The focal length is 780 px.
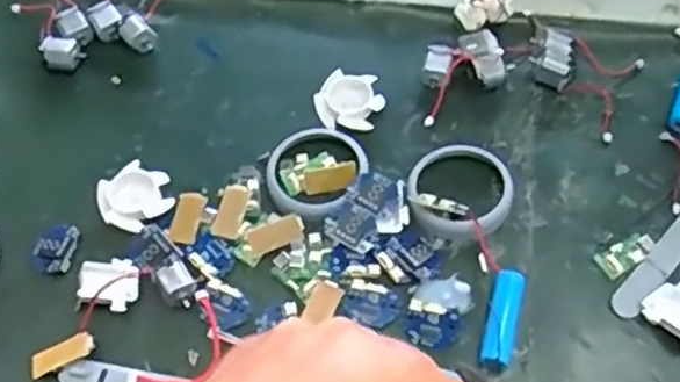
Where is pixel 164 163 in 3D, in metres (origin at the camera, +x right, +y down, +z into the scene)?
(-0.104, -0.016, 0.459)

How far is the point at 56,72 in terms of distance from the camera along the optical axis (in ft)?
1.629

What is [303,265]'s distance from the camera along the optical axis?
41.8 centimetres

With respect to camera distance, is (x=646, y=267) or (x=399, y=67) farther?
(x=399, y=67)

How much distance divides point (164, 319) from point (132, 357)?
0.96 inches

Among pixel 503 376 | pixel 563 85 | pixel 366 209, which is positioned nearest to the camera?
pixel 503 376

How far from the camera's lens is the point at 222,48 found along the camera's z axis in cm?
51.2

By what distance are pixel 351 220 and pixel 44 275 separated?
0.172 metres

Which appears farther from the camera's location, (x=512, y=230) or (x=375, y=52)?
(x=375, y=52)

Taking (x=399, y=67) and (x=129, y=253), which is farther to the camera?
(x=399, y=67)

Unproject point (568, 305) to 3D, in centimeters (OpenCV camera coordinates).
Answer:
(11.9, 6.0, 40.5)

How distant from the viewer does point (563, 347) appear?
39.5cm

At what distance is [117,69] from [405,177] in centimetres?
20.1

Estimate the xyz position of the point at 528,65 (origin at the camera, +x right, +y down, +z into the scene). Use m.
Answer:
(0.116, -0.077, 0.478)

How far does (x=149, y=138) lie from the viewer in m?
0.470

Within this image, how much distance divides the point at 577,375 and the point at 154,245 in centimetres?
23.2

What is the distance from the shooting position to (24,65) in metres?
0.499

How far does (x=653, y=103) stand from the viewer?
46.6cm

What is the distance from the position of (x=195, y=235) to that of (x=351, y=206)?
0.293 feet

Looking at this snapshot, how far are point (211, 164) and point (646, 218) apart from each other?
0.817 feet

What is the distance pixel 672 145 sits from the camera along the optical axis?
0.449 m

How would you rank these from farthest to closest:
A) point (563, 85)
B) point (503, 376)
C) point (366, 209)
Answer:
1. point (563, 85)
2. point (366, 209)
3. point (503, 376)

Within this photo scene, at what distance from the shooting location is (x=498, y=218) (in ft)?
1.385
